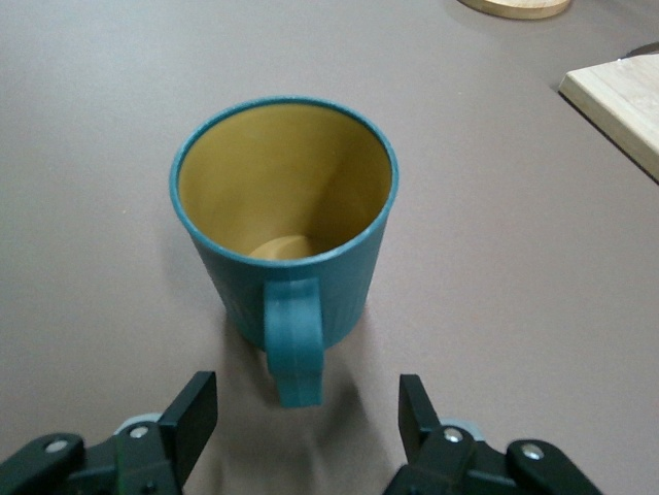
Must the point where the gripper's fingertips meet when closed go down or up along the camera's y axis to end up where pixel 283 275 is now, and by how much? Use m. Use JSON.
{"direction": "up", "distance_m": 0.055}

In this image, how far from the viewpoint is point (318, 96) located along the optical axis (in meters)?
0.322

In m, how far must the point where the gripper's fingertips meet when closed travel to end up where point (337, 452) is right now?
0.033

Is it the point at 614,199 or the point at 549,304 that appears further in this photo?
the point at 614,199

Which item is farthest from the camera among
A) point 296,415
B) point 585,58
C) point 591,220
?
point 585,58

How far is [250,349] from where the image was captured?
203mm

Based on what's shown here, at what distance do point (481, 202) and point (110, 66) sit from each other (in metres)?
0.321

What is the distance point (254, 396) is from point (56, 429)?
0.089 metres

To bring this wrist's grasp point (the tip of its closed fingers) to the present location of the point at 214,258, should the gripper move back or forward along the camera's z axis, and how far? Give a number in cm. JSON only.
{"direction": "back", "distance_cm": 3.6}

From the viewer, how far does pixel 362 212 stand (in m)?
0.191

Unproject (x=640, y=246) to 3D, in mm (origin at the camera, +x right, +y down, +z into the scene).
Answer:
(193, -3, 248)

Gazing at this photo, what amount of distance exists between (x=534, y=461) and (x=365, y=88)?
0.984 feet

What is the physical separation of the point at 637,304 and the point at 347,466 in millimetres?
186

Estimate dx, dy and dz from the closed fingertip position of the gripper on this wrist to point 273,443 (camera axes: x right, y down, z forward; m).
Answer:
(-0.016, 0.024, 0.015)

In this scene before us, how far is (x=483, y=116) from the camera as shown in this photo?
315 mm

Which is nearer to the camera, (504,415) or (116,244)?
(504,415)

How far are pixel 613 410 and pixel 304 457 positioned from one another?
150 mm

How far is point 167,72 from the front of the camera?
0.333m

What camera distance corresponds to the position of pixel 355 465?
175 millimetres

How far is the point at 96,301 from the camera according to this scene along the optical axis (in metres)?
0.215

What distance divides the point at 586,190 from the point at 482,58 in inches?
6.52

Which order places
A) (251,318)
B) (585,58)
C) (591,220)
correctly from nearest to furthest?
(251,318), (591,220), (585,58)

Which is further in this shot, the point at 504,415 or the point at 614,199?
the point at 614,199

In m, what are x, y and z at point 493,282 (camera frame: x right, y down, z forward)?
(0.093, 0.017, 0.230)

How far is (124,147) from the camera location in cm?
28.1

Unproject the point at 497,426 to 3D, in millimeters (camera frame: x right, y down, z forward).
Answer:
(78, 82, 187)

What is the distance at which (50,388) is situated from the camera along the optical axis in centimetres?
18.9
